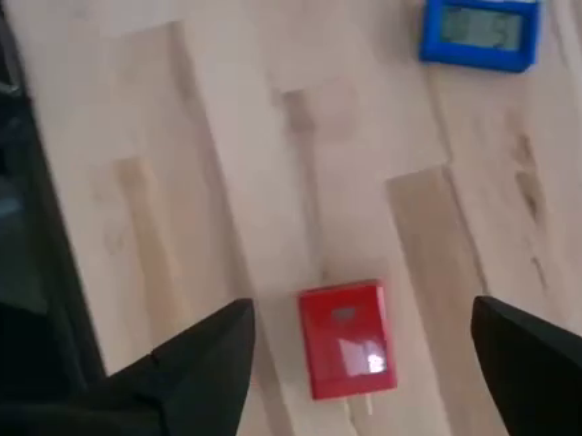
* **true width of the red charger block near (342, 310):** 4.2 cm.
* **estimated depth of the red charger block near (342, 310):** 22.0 cm.
